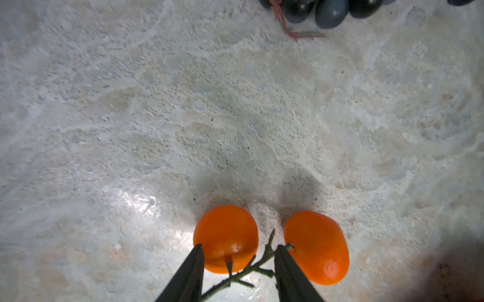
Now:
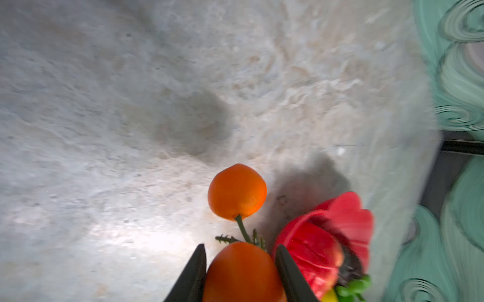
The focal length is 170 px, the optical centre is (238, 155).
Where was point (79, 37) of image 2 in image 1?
[310, 73]
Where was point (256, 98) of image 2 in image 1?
[439, 139]
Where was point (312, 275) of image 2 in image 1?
out of view
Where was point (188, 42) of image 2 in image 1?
[387, 79]
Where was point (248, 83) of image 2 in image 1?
[434, 122]
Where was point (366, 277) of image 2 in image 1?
out of view
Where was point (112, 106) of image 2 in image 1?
[315, 131]
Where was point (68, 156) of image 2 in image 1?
[276, 169]
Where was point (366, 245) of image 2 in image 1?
out of view
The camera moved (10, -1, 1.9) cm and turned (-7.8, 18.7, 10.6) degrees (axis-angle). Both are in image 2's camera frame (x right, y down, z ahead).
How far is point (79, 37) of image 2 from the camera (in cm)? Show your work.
Match in image 1: (310, 73)
Lens distortion: small, but non-square pixels can throw off triangulation
Depth: about 10.8 cm
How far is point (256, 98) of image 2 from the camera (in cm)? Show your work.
Match in image 1: (439, 139)
Lens distortion: small
Corrected for the turn = (439, 139) rotated by (7.8, -18.7, -10.6) degrees = (338, 98)
Shift in x = 338 - 256 = 82 px
Pixels from centre = 338 - 238 = 100 px
Depth = (focal length * move right - pixels from centre * move ahead) / shift = (170 * 10 - 100 * 1.9) / 82 = (1700 - 190) / 82 = 1510 / 82 = 18.4 cm
